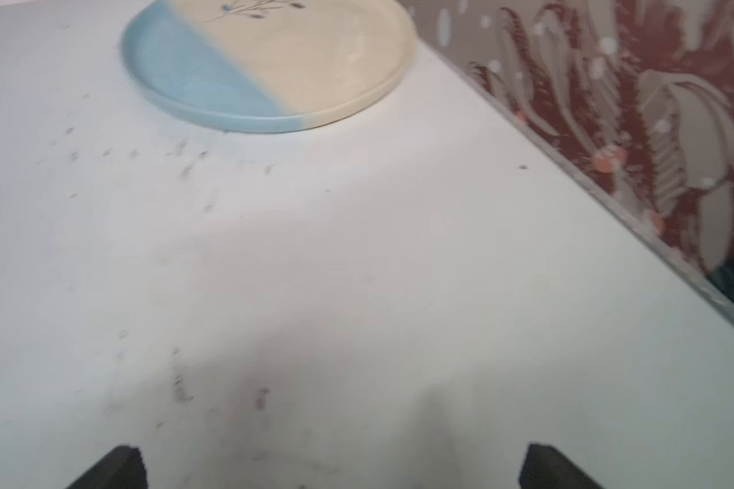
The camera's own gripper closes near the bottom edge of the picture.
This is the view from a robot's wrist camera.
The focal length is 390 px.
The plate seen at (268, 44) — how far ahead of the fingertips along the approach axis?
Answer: 265 millimetres
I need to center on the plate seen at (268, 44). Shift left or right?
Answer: left
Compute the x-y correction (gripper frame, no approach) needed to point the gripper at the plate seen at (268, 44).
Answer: 51 millimetres to the left, 87 millimetres up
